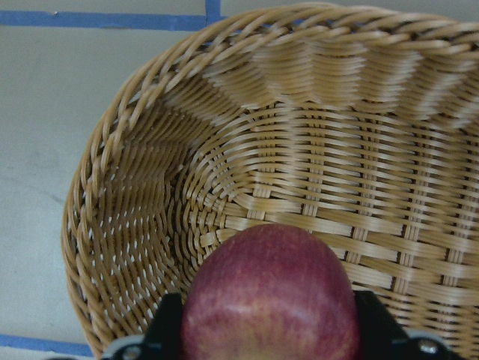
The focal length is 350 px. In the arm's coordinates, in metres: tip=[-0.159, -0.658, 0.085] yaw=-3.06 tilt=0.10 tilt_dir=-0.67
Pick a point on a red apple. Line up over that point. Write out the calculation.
Red apple: pixel (272, 295)
Going straight down, the gripper lands at: (266, 305)
Gap right in the picture ≈ 0.002 m
Gap up in the picture ≈ 0.020 m
Picture right, in the arm's axes = (cos(yaw), sin(yaw)) = (cos(-3.06), sin(-3.06)) = (-0.997, -0.082)
Picture up, in the arm's axes = (-sin(yaw), cos(yaw)) = (0.082, -0.997)
Move = gap right × picture right + gap up × picture up = 0.002 × (-0.997, -0.082) + 0.020 × (0.082, -0.997) = (0.000, -0.020) m
Target = tip + move = (-0.159, -0.658) + (0.000, -0.020) = (-0.159, -0.678) m
Distance to move = √(0.000² + (-0.020)²) = 0.02000 m
Lined up before moving (within 0.02 m)? 0.02000 ≥ 0.02, so no
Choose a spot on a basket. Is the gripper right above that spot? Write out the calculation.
Basket: pixel (325, 119)
Going straight down, the gripper lands at: (266, 305)
Gap right in the picture ≈ 0.037 m
Gap up in the picture ≈ 0.091 m
Picture right, in the arm's axes = (cos(yaw), sin(yaw)) = (cos(-3.06), sin(-3.06)) = (-0.997, -0.082)
Picture up, in the arm's axes = (-sin(yaw), cos(yaw)) = (0.082, -0.997)
Move = gap right × picture right + gap up × picture up = 0.037 × (-0.997, -0.082) + 0.091 × (0.082, -0.997) = (-0.029, -0.094) m
Target = tip + move = (-0.159, -0.658) + (-0.029, -0.094) = (-0.188, -0.752) m
Distance to move = √((-0.029)² + (-0.094)²) = 0.098 m
Lined up (within 0.02 m)? 0.098 ≥ 0.02, so no
